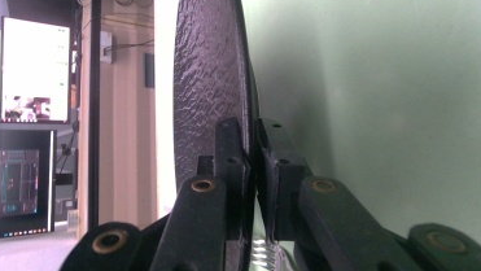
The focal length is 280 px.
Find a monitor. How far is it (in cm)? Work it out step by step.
Pixel: (36, 56)
Edges: (34, 121), (36, 22)
Apparent size = sqrt((36 - 34)^2 + (121 - 22)^2) = 99 px
Real size: about 61.7 cm
Distance = focal length * real size / apparent size = 280 * 61.7 / 99 = 174.5 cm
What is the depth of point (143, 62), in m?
1.673
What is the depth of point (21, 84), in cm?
165.4
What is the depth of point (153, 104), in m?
1.668
